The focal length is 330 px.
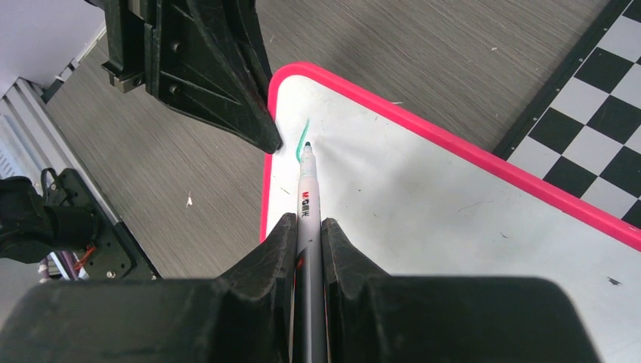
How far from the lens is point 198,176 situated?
0.45m

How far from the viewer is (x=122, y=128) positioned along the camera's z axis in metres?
0.49

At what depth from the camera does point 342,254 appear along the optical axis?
0.10 meters

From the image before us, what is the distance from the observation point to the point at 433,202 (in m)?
0.16

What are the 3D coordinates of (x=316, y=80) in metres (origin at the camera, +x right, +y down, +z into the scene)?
(0.000, -0.053, 0.165)

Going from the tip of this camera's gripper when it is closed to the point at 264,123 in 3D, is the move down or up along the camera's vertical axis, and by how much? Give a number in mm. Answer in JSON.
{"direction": "up", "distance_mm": 55}

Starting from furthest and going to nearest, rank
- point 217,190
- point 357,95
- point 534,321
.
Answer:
point 217,190 → point 357,95 → point 534,321

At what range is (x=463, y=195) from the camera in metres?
0.15

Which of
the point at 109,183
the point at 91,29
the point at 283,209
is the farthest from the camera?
the point at 91,29

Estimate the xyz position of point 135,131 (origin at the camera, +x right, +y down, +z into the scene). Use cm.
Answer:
(-26.9, -8.0, 48.3)

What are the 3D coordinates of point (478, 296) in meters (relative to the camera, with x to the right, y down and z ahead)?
(0.017, 0.011, 0.033)

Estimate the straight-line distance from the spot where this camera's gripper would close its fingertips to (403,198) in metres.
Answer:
0.06

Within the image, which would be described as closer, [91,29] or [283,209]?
[283,209]

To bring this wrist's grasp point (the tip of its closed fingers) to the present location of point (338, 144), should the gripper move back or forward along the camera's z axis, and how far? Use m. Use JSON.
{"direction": "forward", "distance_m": 0.030}

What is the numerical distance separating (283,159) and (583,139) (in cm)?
29.3

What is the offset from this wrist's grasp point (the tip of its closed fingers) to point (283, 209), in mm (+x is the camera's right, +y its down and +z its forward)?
(-21, -1, 96)

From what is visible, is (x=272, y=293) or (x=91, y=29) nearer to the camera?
(x=272, y=293)

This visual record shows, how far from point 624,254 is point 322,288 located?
122mm

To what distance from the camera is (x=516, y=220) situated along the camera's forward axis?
144 mm

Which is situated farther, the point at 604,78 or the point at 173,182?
the point at 173,182

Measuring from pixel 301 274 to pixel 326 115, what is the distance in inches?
3.63

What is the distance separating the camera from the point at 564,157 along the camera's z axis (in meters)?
0.31

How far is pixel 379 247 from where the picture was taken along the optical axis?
0.680ft

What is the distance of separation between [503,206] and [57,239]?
49.7 centimetres

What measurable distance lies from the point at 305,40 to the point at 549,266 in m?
0.38

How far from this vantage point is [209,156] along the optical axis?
0.44 meters

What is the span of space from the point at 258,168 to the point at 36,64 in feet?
1.54
